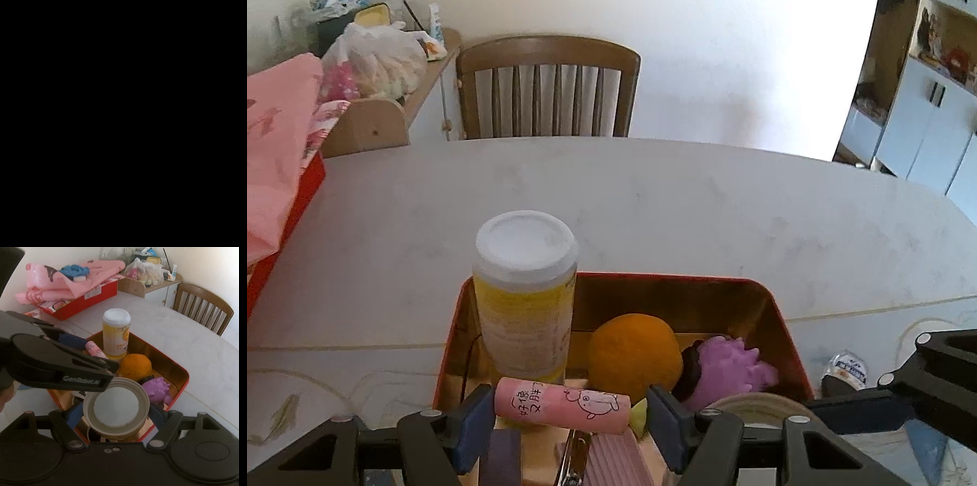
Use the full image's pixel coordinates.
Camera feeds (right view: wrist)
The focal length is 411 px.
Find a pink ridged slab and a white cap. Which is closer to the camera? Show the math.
Pink ridged slab: pixel (618, 469), depth ≈ 19.6 cm
White cap: pixel (525, 240), depth ≈ 16.5 cm
Comparison: 16.5 < 19.6
Answer: white cap
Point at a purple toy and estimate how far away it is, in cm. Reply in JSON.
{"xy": [731, 369], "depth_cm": 19.8}
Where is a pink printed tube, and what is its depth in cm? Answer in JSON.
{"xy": [561, 405], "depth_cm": 15.1}
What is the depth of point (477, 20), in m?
0.845
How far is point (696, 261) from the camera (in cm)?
33.5
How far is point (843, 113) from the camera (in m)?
1.115
